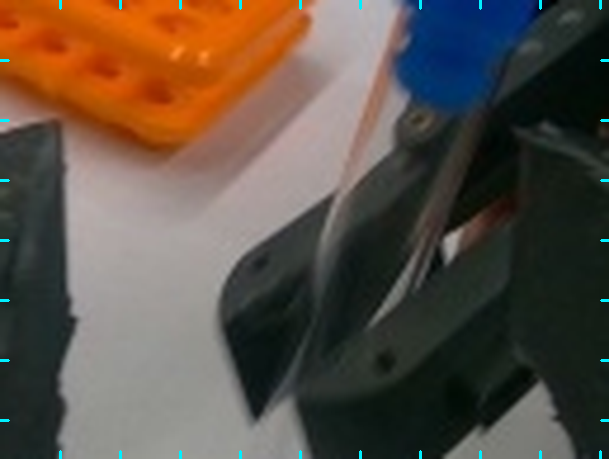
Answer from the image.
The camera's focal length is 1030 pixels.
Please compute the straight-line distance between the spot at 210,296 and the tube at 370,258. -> 18.2 cm
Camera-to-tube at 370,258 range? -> 13.6 cm
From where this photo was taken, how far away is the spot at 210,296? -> 31.3 cm
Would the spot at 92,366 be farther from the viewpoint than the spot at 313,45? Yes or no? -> No
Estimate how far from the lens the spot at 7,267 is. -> 7.7 cm
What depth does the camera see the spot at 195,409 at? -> 27.8 cm
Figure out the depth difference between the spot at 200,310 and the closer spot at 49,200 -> 21.5 cm
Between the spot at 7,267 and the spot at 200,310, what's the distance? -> 23.1 cm
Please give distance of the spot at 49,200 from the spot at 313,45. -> 37.6 cm
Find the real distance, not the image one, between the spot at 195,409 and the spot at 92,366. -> 3.1 cm
